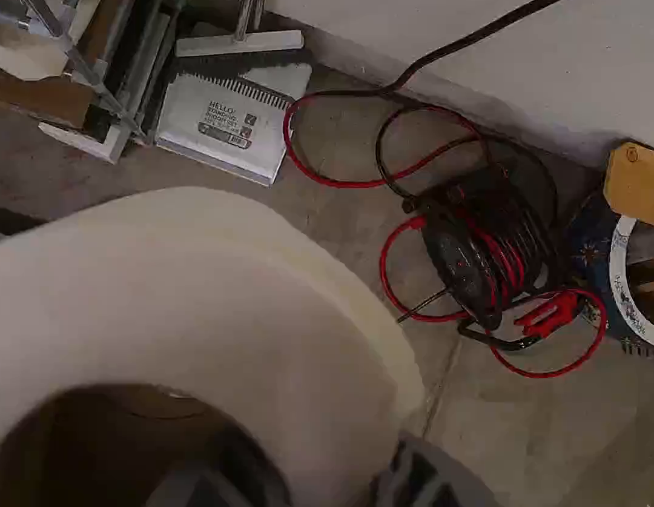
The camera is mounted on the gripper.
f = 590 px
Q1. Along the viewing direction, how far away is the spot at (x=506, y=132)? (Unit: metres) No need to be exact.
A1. 1.4 m

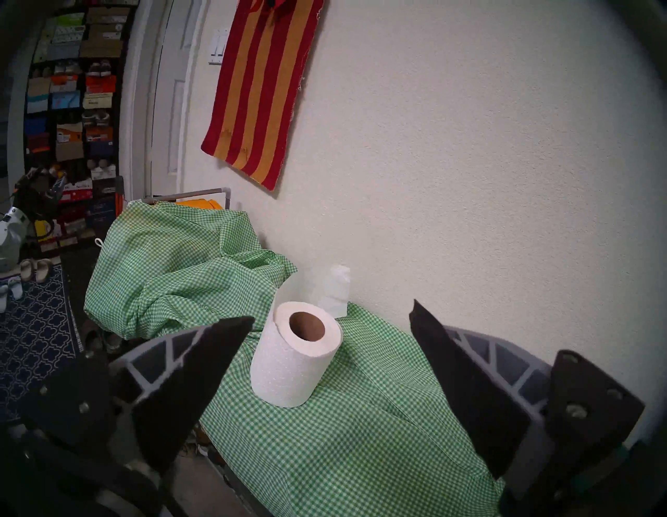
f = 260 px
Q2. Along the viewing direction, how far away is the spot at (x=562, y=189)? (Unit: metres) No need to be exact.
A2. 0.3 m

